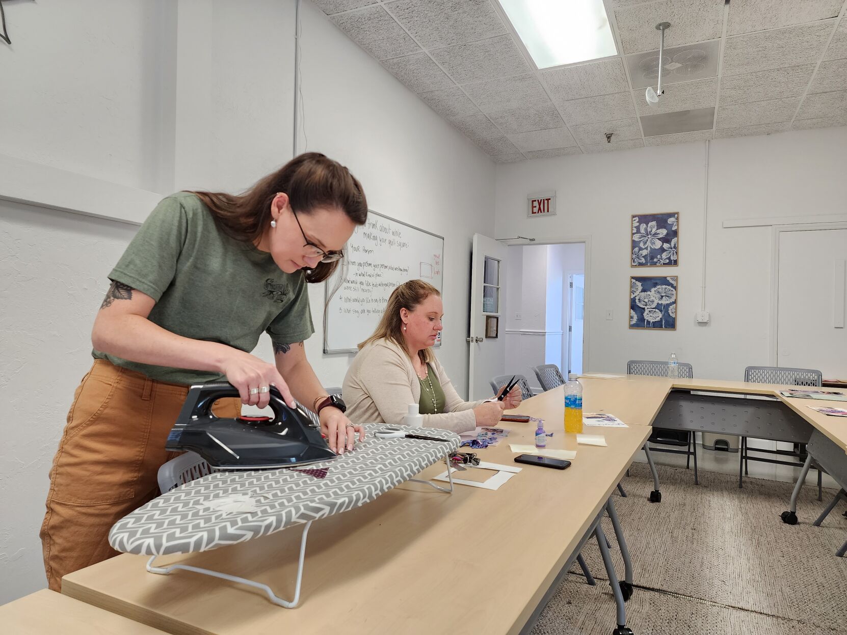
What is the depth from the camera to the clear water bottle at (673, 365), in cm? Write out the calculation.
Opposite edges: (673, 352), (673, 378)
Real span across the view ≈ 22.4 cm
Span in the image = 378 - 352 = 26 px
Focal length ≈ 530 px
Distance from the camera = focal length × real span / span in the image = 530 × 22.4 / 26 = 456.6 cm
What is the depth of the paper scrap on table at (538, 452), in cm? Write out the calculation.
Opposite edges: (509, 447), (575, 455)
Real span across the view ≈ 20.2 cm
Span in the image = √((575 - 509)² + (455 - 447)²) = 66 px
Distance from the camera = focal length × real span / span in the image = 530 × 20.2 / 66 = 162.2 cm
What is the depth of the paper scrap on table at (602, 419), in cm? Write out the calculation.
Opposite edges: (583, 422), (627, 425)
Real span across the view ≈ 18.6 cm
Span in the image = √((627 - 583)² + (425 - 422)²) = 44 px
Distance from the camera = focal length × real span / span in the image = 530 × 18.6 / 44 = 224.0 cm
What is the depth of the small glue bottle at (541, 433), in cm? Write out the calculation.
Opposite edges: (540, 419), (540, 448)
Real span across the view ≈ 9.5 cm
Span in the image = 448 - 419 = 29 px
Distance from the camera = focal length × real span / span in the image = 530 × 9.5 / 29 = 173.6 cm
